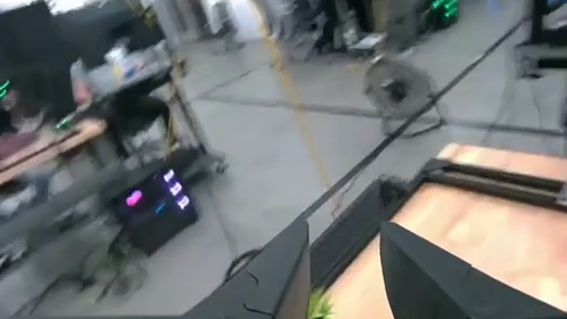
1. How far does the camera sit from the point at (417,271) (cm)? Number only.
7.6
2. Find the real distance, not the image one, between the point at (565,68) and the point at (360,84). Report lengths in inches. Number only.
123.8
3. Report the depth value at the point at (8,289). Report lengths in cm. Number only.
256.5
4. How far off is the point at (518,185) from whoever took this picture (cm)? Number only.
76.2
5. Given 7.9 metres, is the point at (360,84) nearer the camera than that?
Yes.
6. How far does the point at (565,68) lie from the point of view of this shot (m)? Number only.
0.961
